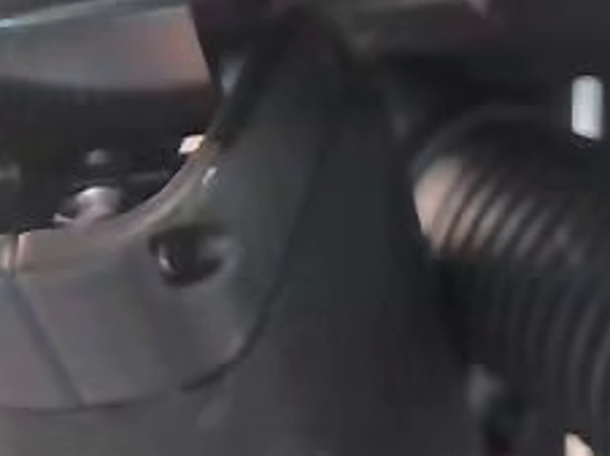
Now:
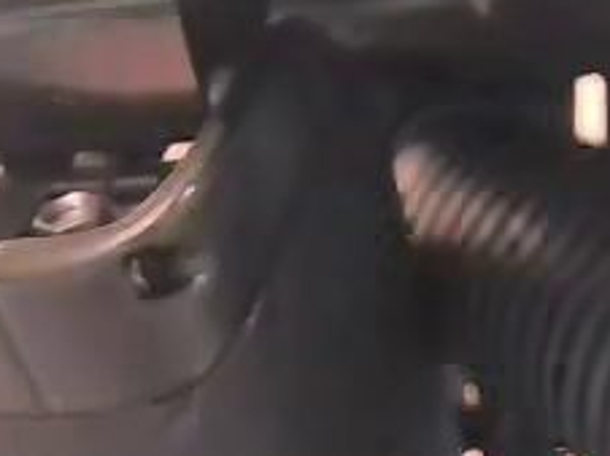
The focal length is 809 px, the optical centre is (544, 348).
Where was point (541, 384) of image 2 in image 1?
on the gripper
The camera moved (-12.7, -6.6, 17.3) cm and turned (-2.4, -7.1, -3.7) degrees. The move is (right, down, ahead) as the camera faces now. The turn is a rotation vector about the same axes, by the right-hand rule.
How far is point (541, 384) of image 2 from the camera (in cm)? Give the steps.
In image 1: it moves with the camera, so can't triangulate
Depth by eye ≈ 7.2 cm
